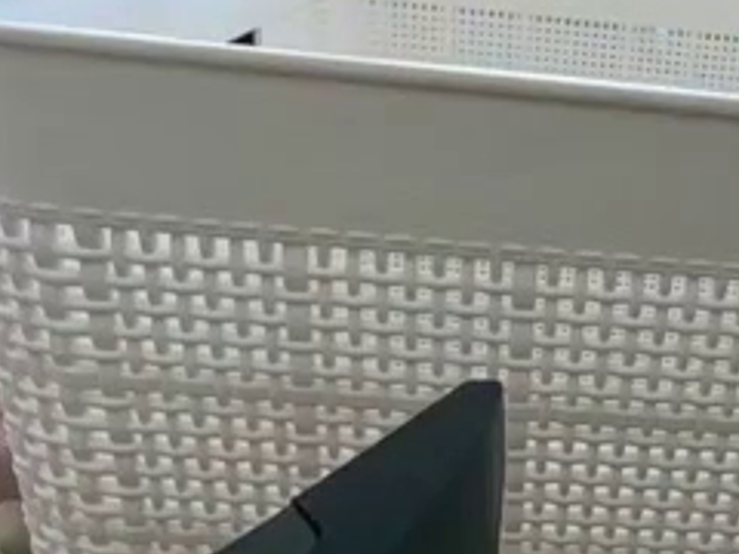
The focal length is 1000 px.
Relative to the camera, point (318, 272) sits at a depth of 6in.
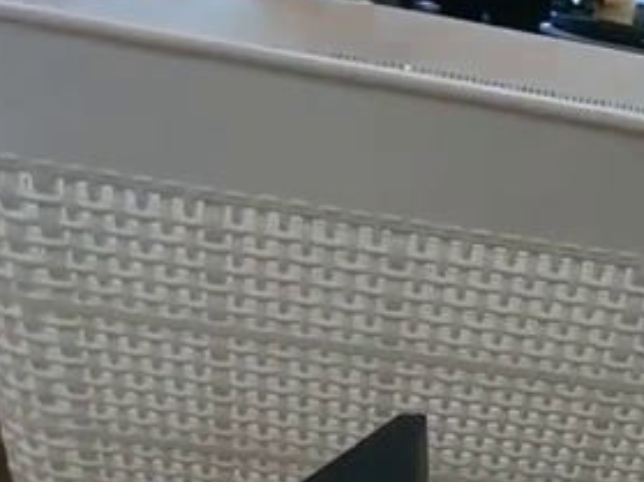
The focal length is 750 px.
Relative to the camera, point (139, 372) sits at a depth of 6in.
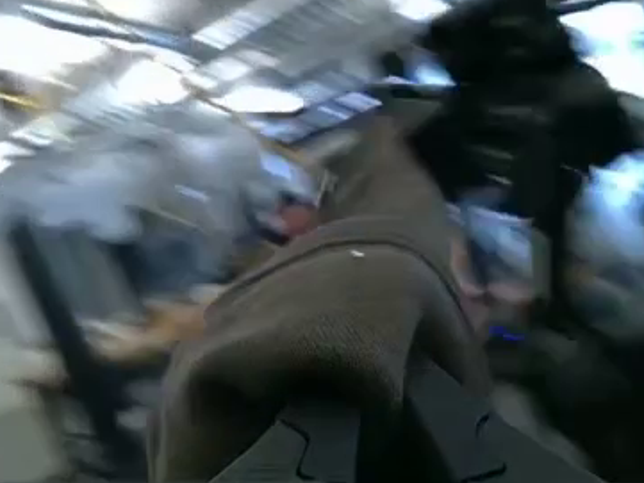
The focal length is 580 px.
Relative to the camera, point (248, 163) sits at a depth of 169in.
